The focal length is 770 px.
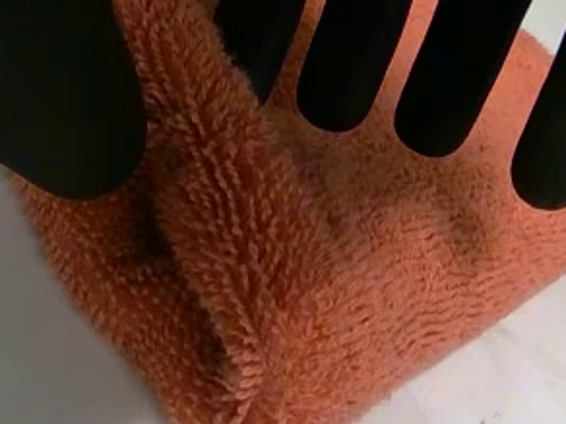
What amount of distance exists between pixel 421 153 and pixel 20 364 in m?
0.09

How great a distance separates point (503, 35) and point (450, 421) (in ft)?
0.27

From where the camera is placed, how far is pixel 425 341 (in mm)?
148

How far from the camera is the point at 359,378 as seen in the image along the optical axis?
0.13m

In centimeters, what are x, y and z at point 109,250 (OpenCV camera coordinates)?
(-2.7, 0.6, 12.1)

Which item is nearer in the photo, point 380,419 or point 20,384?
point 20,384

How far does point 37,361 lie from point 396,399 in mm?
76

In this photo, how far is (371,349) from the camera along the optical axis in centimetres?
13.4

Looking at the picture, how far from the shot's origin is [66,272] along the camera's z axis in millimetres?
124

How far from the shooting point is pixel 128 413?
0.12 m

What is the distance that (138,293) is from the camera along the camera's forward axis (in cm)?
12.0

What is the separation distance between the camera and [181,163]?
0.12 m

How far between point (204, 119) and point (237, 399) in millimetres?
43

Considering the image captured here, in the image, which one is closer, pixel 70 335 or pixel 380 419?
pixel 70 335

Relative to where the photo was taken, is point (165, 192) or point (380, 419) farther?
point (380, 419)

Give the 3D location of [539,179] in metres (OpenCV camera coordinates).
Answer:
(0.046, -0.006, 0.135)

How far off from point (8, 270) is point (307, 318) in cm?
4.8

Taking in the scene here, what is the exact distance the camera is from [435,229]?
0.16m

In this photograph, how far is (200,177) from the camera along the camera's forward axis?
118mm

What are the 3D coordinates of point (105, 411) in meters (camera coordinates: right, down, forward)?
(-0.028, 0.031, 0.120)
